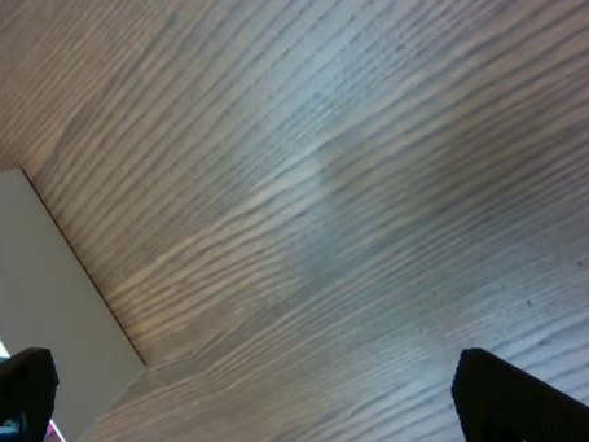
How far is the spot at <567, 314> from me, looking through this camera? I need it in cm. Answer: That's 25.7 centimeters.
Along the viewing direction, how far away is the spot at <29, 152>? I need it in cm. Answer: The depth is 30.4 centimeters.
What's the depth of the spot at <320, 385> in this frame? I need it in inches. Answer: It's about 12.0 inches away.
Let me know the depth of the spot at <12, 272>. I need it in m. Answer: Roughly 0.260 meters from the viewpoint.
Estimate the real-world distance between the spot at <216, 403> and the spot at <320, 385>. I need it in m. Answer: It comes to 0.087 meters.
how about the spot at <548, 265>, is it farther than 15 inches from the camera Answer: No
